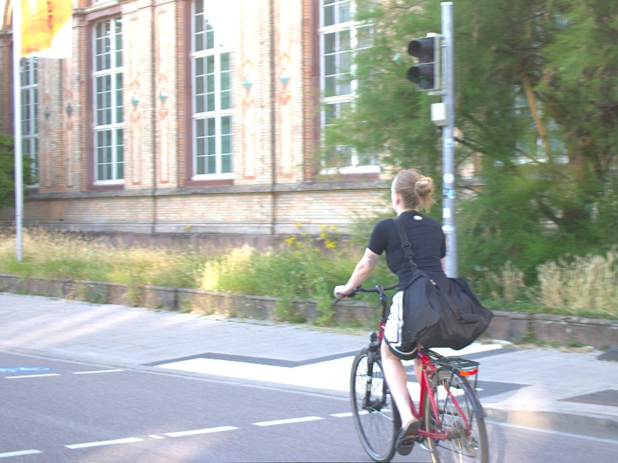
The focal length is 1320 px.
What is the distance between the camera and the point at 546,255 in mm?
14000

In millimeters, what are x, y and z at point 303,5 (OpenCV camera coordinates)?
(-108, -4466, 26359)

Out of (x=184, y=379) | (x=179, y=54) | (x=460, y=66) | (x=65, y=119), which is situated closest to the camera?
(x=184, y=379)

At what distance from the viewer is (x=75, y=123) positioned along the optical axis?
35.0 m

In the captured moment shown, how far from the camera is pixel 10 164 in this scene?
33.8 m

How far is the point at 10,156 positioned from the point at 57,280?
12.6 m

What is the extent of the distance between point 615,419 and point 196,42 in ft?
72.8

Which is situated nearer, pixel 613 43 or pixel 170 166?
pixel 613 43

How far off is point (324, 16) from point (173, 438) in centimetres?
1803

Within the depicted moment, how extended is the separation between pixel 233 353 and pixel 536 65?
15.8 feet

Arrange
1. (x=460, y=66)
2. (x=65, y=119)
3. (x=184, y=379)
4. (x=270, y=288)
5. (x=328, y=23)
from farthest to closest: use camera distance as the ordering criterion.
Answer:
(x=65, y=119) → (x=328, y=23) → (x=270, y=288) → (x=460, y=66) → (x=184, y=379)

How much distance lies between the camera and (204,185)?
29.9m

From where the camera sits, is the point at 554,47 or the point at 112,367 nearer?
the point at 112,367

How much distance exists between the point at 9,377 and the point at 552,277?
18.3ft

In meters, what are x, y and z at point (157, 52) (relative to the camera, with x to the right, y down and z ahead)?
(-3.58, -4.18, 31.19)

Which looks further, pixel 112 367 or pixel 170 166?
pixel 170 166

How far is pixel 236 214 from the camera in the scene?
28.6 m

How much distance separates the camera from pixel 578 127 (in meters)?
16.0

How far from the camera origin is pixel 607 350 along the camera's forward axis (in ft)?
40.7

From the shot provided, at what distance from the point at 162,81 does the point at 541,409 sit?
2220cm

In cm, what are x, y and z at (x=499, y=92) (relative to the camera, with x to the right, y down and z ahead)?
(227, -164, 1573)

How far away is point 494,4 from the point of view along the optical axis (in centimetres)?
1404

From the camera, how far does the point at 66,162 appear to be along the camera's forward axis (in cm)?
3532
